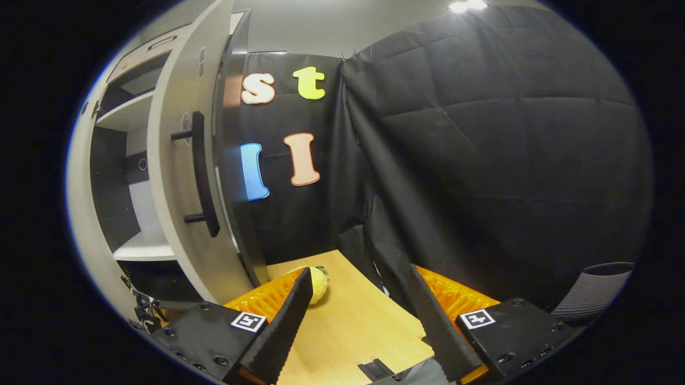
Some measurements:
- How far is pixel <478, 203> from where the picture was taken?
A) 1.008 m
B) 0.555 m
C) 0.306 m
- B
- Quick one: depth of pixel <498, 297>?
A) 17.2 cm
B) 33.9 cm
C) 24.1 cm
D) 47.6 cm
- D
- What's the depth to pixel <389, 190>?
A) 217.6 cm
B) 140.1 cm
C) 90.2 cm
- C
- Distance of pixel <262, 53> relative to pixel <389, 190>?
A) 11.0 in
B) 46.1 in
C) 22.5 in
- B
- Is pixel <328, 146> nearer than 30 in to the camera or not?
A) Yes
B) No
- B
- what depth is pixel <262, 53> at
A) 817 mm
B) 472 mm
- A
